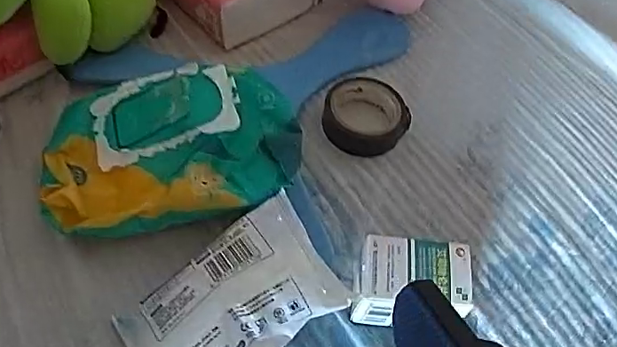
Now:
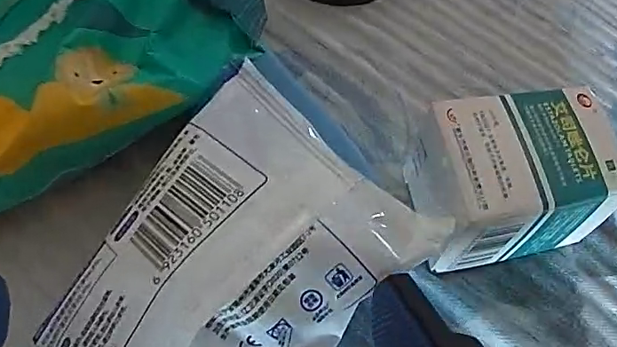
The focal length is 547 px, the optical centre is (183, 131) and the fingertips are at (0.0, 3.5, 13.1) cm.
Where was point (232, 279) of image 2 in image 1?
[245, 293]
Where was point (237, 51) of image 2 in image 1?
[279, 184]
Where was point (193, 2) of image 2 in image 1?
[263, 150]
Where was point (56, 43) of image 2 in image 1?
[187, 156]
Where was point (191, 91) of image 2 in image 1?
[250, 200]
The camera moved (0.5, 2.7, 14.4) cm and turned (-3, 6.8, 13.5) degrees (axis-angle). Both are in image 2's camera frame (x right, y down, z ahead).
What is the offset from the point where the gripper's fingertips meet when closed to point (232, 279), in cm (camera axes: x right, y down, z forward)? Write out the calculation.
Same point in image 1: (245, 293)
Lens distortion: too large to triangulate
Estimated depth ~ 11.6 cm
Right of the camera = (x - centre x) * depth / focal length = (232 - 183) * 11.6 / 547 = 1.0 cm
Down from the camera = (y - centre y) * depth / focal length = (279 - 131) * 11.6 / 547 = 3.1 cm
From the fingertips = (right, down, depth) - fingertips = (1.0, 3.1, 11.6) - (0.0, 3.5, 13.1) = (1.0, -0.4, -1.5) cm
If I closed now, would that point be between the fingertips? yes
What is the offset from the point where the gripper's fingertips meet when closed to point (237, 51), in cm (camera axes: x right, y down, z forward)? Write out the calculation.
Same point in image 1: (279, 184)
Lens distortion: small
Corrected for the turn = (279, 184) rotated by (3, -6.8, -13.5) degrees = (220, 139)
Parallax in y = 139 - 51 = 88 px
Pixels from centre = 139 - 131 = 8 px
Depth = (focal length * move down - pixels from centre * move ahead) / parallax = (547 * 2.7 - 8 * 14.4) / 88 = (1476.9 - 115.2) / 88 = 1361.7 / 88 = 15.5 cm
Right of the camera = (x - centre x) * depth / focal length = (237 - 183) * 15.5 / 547 = 1.5 cm
Down from the camera = (y - centre y) * depth / focal length = (51 - 131) * 15.5 / 547 = -2.3 cm
From the fingertips = (right, down, depth) - fingertips = (1.5, -2.3, 15.5) - (0.0, 3.5, 13.1) = (1.5, -5.8, 2.4) cm
If I closed now, would that point be between the fingertips? no
